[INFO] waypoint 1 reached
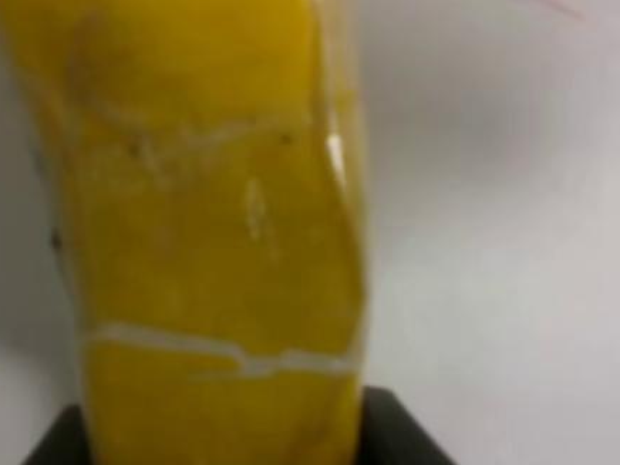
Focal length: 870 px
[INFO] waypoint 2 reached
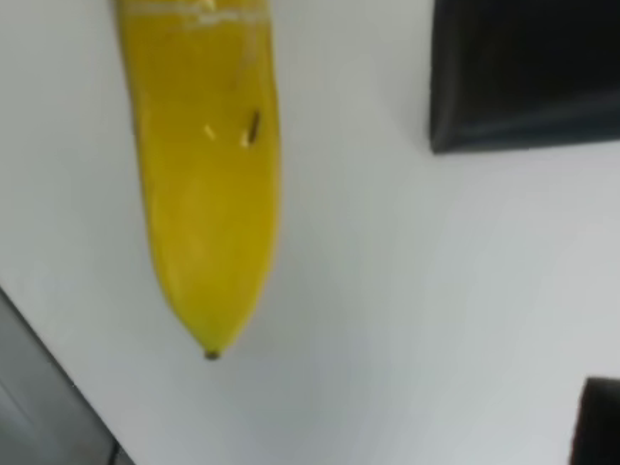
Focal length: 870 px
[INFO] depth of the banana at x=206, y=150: 342 mm
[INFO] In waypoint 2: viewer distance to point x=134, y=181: 360 mm
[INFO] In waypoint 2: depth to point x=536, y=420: 369 mm
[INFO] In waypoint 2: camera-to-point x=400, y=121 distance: 355 mm
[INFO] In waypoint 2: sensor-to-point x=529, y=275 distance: 361 mm
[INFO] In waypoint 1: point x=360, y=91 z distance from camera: 125 mm
